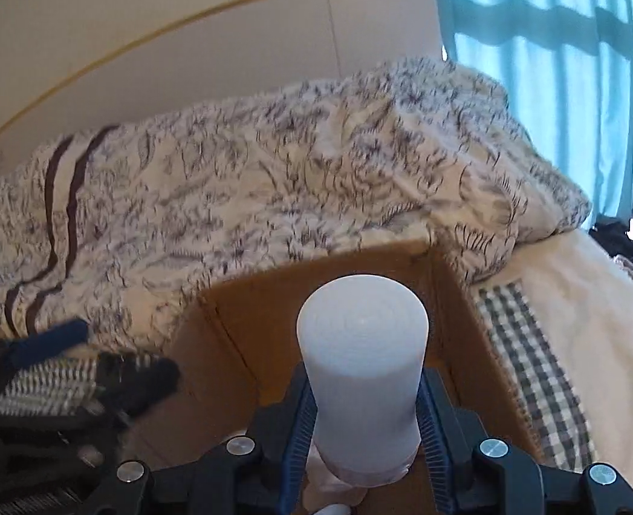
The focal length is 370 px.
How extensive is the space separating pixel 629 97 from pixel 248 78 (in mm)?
1433

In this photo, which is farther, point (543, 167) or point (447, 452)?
point (543, 167)

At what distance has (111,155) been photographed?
0.794 meters

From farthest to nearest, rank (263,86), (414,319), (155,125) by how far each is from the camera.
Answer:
(263,86), (155,125), (414,319)

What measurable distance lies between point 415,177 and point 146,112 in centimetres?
108.3

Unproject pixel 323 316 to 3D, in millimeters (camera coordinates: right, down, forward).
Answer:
(2, 18, 112)

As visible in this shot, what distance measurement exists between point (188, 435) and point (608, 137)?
1637 mm

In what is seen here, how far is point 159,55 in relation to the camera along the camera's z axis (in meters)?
1.065

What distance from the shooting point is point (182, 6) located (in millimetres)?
984

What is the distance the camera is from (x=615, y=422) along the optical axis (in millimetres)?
232

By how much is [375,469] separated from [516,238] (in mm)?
381

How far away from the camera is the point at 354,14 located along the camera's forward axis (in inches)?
38.34

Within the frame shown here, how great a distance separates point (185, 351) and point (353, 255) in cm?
16.0

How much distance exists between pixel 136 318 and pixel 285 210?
0.277 m

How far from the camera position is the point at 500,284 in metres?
0.429

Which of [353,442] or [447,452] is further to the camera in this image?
[353,442]

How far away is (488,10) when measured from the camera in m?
0.966

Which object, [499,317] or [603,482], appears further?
[499,317]

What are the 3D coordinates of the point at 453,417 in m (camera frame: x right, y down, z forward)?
(0.037, 0.044, 0.091)

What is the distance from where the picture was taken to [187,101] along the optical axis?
1138 mm

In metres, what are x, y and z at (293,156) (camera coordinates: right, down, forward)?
(-0.042, -0.175, 0.634)

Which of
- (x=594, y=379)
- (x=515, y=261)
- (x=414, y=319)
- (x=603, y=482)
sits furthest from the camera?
(x=515, y=261)

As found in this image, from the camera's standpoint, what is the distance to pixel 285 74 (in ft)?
3.559
